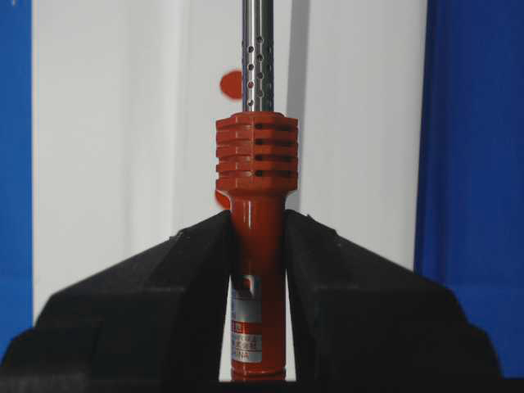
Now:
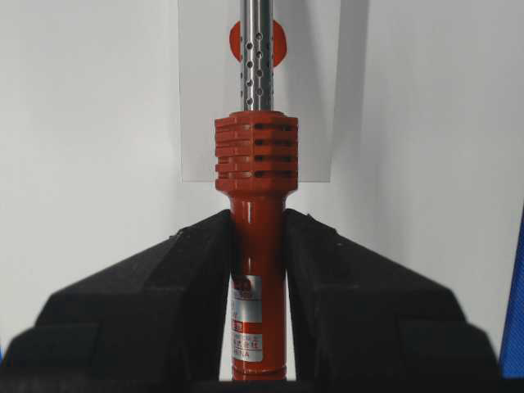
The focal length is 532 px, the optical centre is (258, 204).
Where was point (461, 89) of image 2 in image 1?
[388, 233]
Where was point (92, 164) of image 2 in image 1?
hidden
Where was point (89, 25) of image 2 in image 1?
[146, 181]
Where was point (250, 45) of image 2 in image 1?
moved
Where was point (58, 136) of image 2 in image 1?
[115, 252]
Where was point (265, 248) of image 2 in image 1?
moved
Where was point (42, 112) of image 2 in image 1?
[107, 235]
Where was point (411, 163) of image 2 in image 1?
hidden
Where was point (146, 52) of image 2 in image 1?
[182, 200]
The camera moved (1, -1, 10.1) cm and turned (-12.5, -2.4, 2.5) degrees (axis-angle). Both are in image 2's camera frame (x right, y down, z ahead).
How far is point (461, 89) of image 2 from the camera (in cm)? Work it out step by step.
Match in image 1: (388, 233)
Lens distortion: small
With the camera's turn undone = (388, 233) rotated by (12.5, 2.4, -2.5) degrees = (412, 109)
Disparity in x = 412 - 461 = -49 px
Pixels from centre = 412 - 258 = 154 px
Depth = (focal length × move right - pixels from centre × move ahead) / disparity = (532 × 1 - 154 × 10.1) / (-49) = (532 - 1555.4) / (-49) = -1023.4 / (-49) = 20.9 cm
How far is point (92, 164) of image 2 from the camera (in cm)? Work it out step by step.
Match in image 1: hidden, so can't triangulate
Depth by eye ≈ 22.0 cm
